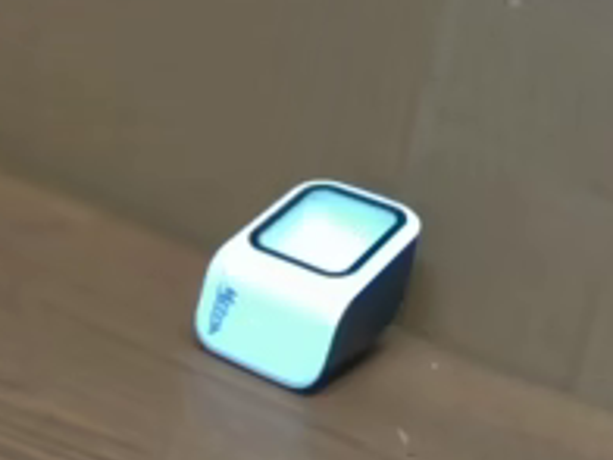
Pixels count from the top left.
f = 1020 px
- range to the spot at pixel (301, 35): 70 centimetres
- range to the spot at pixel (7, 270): 66 centimetres
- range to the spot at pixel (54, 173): 85 centimetres
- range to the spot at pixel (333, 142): 70 centimetres
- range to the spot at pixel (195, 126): 76 centimetres
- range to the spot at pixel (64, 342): 57 centimetres
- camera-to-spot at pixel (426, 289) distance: 68 centimetres
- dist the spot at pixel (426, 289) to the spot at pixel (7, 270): 28 centimetres
